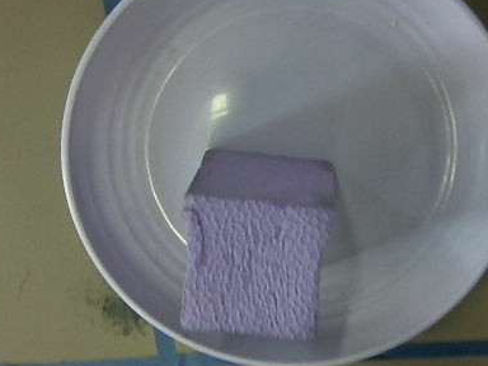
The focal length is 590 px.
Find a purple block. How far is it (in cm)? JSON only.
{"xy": [257, 212], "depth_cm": 22.0}
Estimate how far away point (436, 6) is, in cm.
24.0
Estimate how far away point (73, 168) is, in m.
0.258
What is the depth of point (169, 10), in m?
0.244
